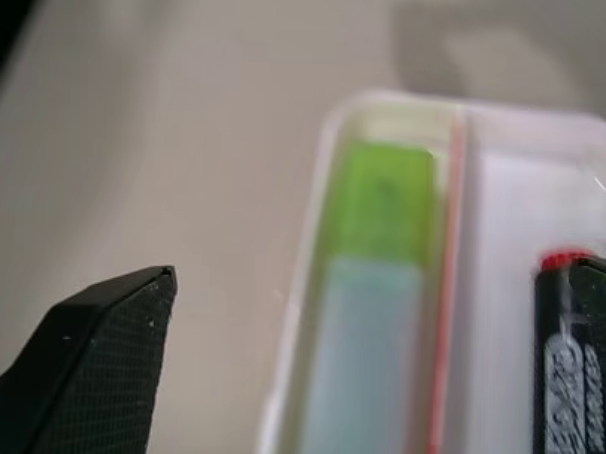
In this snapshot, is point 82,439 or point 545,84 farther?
point 545,84

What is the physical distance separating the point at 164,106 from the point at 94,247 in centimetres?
5.1

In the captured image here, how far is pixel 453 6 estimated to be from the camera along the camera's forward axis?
0.684ft

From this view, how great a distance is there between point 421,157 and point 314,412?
81 mm

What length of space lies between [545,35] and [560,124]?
0.173 ft

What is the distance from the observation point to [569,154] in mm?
175

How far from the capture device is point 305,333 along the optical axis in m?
0.16

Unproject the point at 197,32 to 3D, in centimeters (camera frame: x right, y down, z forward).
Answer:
(-3.6, -6.8, 20.6)

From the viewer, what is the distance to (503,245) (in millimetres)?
170

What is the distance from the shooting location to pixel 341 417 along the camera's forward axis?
0.15 meters

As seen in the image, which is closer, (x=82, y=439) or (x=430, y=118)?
(x=82, y=439)

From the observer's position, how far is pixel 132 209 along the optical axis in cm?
18.2

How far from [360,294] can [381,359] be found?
0.062 feet

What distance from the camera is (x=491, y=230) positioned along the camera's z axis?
17.2 centimetres

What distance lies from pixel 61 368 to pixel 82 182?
133 millimetres

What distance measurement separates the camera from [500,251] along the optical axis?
16.9cm

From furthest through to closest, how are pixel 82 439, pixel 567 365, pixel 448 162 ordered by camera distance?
pixel 448 162, pixel 567 365, pixel 82 439

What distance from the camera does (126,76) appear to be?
7.95 inches

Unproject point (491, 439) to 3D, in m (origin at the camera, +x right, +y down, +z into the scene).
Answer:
(0.049, 0.055, 0.149)

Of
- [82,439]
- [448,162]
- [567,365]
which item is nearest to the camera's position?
[82,439]

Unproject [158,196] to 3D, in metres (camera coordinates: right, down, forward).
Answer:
(-0.044, -0.009, 0.183)
